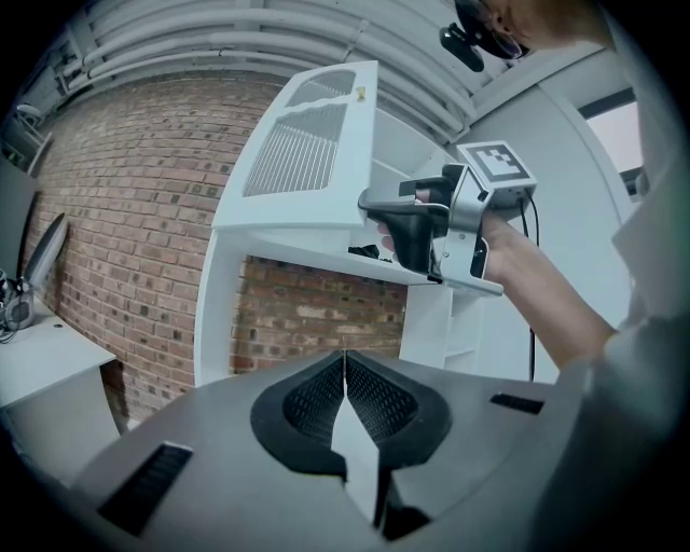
Q1. What distance is point column 309, row 412 from the camera at?
A1. 2.5 inches

Q2. Let me know whether point column 478, row 201 is farther from the camera than 2.2 inches. Write 1 for yes and 0 for no.
A2. 1

Q3. For this image, determine the depth of point column 382, row 139.
A3. 24.1 inches

Q4. Could you estimate how far point column 272, row 163 is from the camera?
A4. 12.6 inches

Q5. Taking point column 450, row 201 as the reference, how far behind it is point column 482, row 336 in depth?
A5. 17.6 inches

Q6. In this picture, how far from the camera is point column 400, row 201?
A6. 6.2 inches

